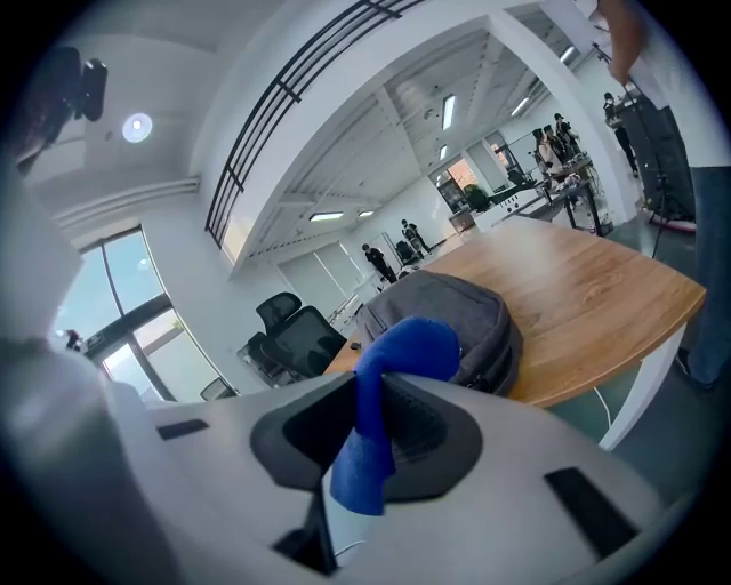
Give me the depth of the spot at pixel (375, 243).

216in

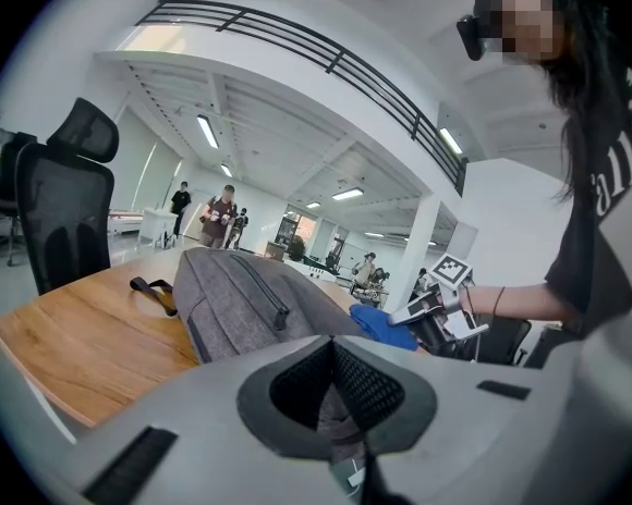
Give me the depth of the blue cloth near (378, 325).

12in

